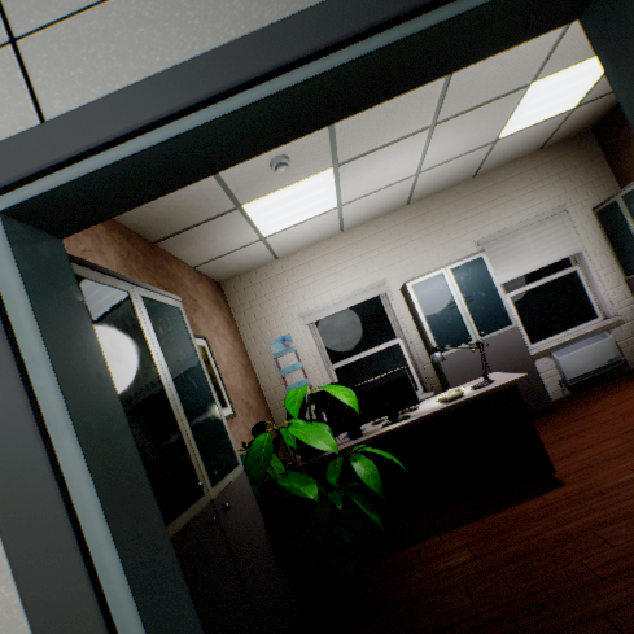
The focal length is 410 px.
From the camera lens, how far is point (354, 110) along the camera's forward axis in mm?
1096

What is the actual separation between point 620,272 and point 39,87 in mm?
6662

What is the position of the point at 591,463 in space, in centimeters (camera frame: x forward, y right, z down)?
(322, 224, 120)

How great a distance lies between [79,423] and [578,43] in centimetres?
465

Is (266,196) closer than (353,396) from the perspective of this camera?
No

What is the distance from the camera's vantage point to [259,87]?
932mm

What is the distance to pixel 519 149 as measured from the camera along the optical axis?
5542 millimetres

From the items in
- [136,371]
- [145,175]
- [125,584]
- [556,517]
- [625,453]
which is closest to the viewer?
[125,584]

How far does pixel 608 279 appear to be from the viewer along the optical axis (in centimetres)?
559

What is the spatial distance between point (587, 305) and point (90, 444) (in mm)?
6468

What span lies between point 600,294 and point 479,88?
355 cm

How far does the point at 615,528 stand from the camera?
2.30 meters

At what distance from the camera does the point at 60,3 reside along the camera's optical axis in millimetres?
1001

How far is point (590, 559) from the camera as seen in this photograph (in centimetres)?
213

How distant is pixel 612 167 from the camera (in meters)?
5.73

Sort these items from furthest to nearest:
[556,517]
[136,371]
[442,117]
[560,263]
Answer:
[560,263] → [442,117] → [556,517] → [136,371]

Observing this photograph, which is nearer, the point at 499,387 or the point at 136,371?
the point at 136,371

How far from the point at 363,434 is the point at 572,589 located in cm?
186

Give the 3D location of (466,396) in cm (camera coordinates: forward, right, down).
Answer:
(340, 126, 67)

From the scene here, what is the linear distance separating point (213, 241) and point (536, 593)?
4106 mm

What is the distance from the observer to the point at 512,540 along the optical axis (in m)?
2.61

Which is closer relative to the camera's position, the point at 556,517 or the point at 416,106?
the point at 556,517

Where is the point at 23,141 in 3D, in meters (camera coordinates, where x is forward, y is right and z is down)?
(0.94, -0.63, -0.37)
